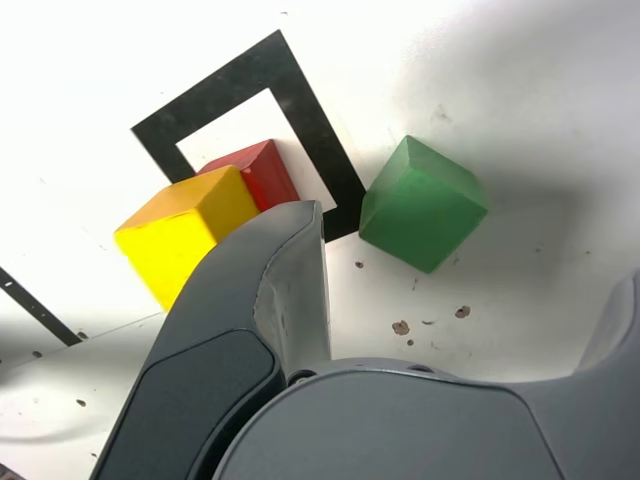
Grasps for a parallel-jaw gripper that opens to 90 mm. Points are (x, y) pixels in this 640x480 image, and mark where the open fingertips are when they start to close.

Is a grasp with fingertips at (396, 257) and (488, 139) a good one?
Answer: Yes

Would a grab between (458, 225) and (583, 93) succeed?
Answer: No

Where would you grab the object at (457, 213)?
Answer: [[369, 257], [482, 117]]

